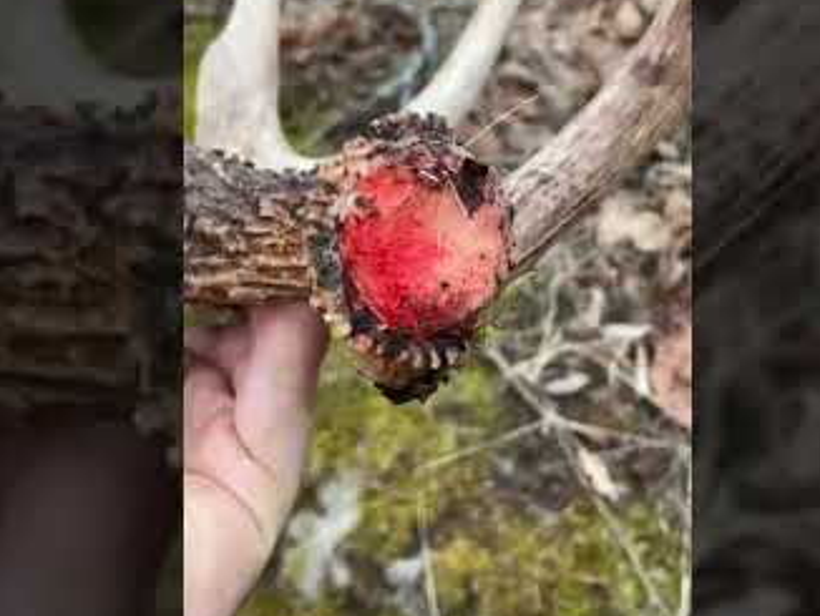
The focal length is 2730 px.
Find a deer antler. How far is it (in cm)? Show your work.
Position in the image: (406, 169)
Edges: (184, 265), (687, 49)
Size in pixels = √((687 - 184)² + (265 - 49)²) = 547 px
Real size ≈ 12.6 cm
Distance = focal length × real size / size in pixels = 2730 × 12.6 / 547 = 62.9 cm
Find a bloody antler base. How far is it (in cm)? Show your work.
Position in the image: (358, 245)
Edges: (184, 214), (506, 272)
Size in pixels = √((506 - 184)² + (272 - 214)²) = 327 px
Real size ≈ 7.4 cm
Distance = focal length × real size / size in pixels = 2730 × 7.4 / 327 = 61.8 cm
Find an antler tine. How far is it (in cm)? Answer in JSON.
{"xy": [250, 51], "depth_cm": 63.4}
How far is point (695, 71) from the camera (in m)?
0.652
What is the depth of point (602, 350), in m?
0.647
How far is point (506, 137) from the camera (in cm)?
63.5
